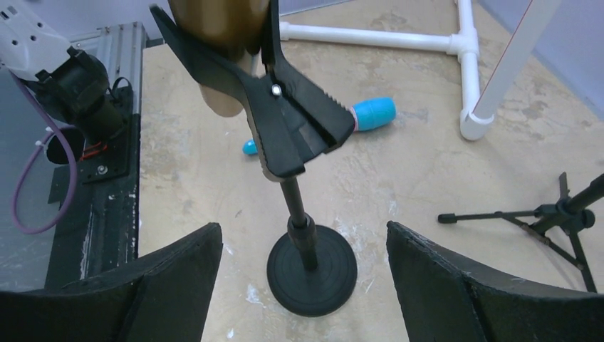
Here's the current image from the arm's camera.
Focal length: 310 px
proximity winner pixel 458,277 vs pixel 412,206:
pixel 458,277
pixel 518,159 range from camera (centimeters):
44.0
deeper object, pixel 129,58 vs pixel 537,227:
pixel 129,58
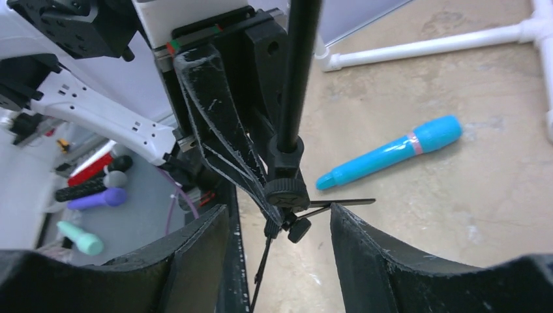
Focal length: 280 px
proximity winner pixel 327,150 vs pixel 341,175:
pixel 341,175
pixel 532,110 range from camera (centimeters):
40.4
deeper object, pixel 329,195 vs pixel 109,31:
pixel 329,195
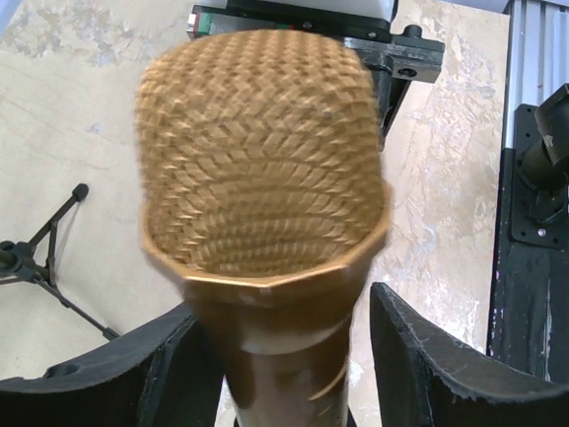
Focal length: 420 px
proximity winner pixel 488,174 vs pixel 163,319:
pixel 163,319
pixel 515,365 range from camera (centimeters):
44.0
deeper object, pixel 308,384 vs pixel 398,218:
pixel 398,218
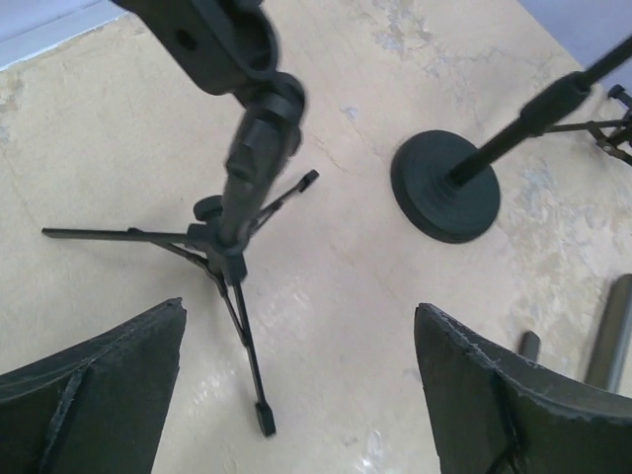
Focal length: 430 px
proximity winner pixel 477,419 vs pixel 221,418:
pixel 477,419
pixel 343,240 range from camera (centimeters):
34.1
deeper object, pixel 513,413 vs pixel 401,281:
pixel 401,281
